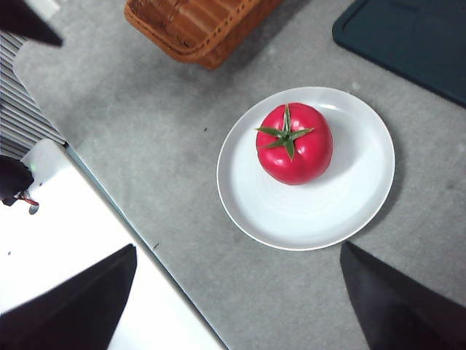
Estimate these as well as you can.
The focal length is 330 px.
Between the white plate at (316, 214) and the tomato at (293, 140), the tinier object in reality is the tomato.
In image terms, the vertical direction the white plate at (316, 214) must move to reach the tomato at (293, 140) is up.
